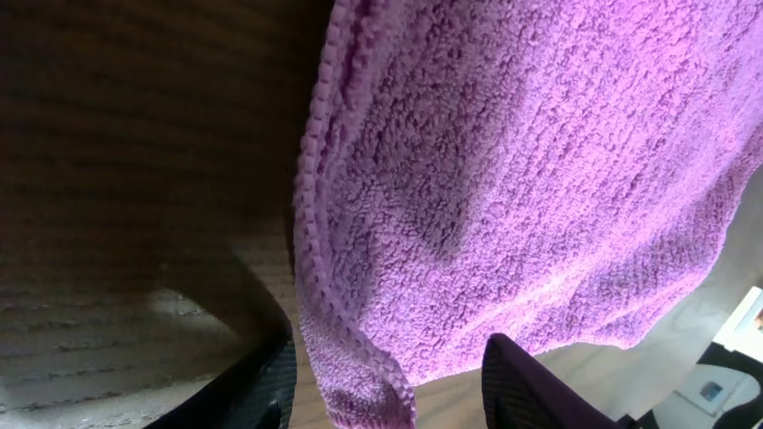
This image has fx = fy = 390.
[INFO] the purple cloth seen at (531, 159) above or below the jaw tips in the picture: Above.
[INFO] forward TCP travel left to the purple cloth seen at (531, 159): 41 mm.
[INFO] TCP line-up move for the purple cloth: Right by 45 mm, up by 36 mm.
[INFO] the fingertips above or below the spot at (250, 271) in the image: Below.
